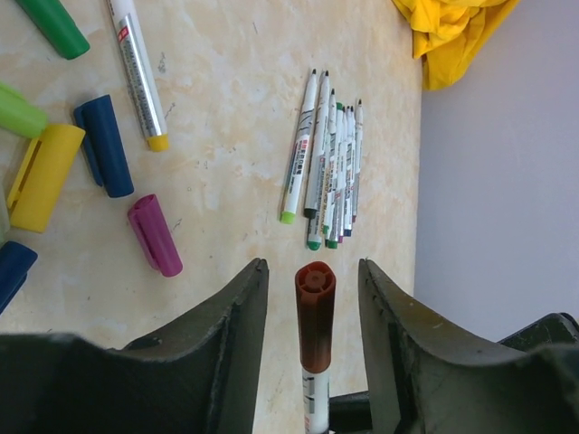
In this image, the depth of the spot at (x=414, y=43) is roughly 25.0 inches.
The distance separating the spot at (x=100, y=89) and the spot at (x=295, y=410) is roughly 11.3 inches.
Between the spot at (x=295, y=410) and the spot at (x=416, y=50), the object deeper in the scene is the spot at (x=416, y=50).
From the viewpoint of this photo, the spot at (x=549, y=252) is 25.9 inches away.
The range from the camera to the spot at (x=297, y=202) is 12.8 inches.
